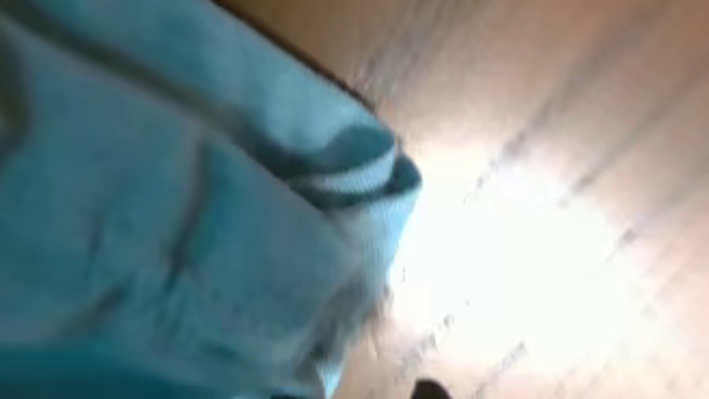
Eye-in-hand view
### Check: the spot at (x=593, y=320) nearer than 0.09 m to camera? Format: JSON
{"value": false}

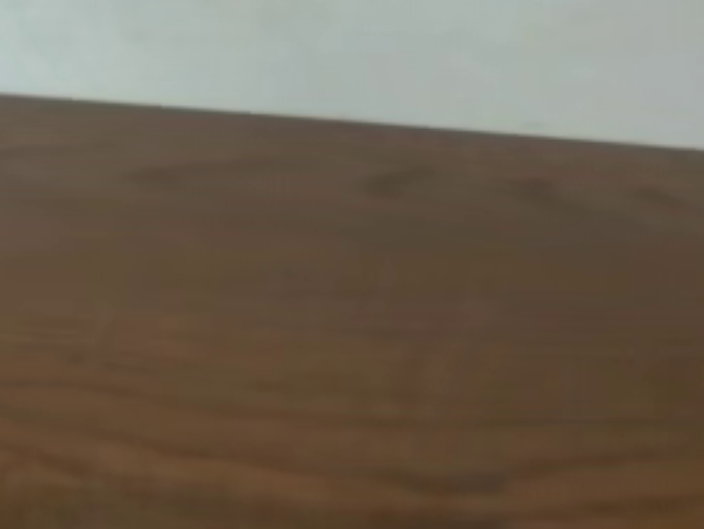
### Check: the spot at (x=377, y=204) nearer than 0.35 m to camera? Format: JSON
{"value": false}

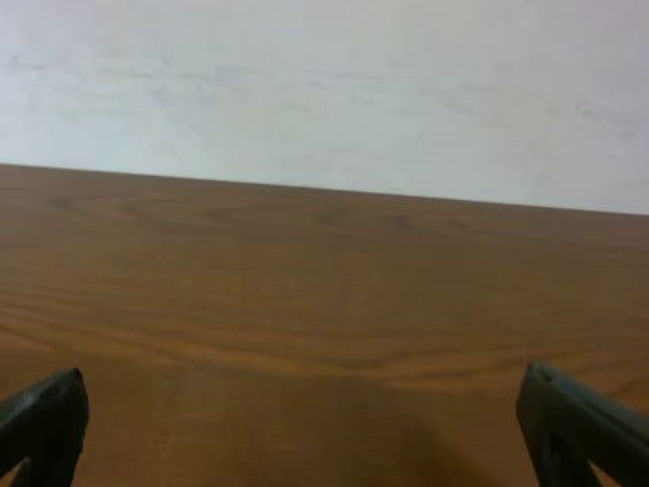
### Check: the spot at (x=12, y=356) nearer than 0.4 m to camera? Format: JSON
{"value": true}

